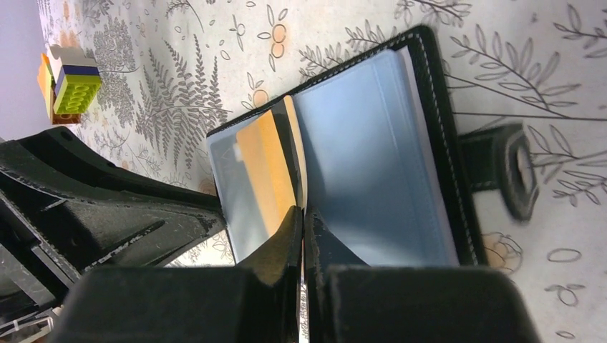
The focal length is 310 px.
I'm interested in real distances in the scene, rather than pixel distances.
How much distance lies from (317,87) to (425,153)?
0.189 feet

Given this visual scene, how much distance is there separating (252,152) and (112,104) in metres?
0.249

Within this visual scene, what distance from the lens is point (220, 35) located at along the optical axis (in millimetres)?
188

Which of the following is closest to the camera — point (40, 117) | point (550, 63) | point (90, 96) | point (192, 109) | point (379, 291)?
point (379, 291)

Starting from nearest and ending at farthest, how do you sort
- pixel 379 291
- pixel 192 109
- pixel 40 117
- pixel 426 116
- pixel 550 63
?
pixel 379 291
pixel 550 63
pixel 426 116
pixel 192 109
pixel 40 117

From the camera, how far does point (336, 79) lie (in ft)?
0.436

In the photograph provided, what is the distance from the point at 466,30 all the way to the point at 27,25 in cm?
72.3

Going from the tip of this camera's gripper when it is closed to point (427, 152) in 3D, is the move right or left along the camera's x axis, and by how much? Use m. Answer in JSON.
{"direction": "right", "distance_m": 0.045}

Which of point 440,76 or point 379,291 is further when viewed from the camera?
point 440,76

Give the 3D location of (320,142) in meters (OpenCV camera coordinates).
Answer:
(0.006, -0.015, 0.143)

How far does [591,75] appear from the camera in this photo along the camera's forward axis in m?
0.085

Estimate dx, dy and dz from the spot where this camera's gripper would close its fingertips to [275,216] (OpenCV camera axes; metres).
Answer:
(-0.016, 0.005, 0.021)

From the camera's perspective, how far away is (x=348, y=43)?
132mm

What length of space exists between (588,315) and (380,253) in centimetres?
6.7

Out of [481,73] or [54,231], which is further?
[54,231]

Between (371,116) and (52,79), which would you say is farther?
(52,79)

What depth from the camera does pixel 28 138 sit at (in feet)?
0.598

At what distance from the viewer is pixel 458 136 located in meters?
0.110

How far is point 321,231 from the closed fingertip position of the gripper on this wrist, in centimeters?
4.3

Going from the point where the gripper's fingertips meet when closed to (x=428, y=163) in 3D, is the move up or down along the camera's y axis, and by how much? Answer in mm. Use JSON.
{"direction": "up", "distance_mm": 22}

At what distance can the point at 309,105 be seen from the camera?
144 mm

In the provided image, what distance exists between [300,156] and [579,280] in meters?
0.113

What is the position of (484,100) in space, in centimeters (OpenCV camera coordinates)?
(6.0, -2.5, 10.3)

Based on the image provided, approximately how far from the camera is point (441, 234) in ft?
0.368

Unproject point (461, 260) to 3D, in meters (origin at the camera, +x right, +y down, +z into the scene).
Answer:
(0.056, 0.031, 0.112)

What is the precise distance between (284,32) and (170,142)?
15.3cm

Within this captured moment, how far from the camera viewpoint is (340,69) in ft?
0.442
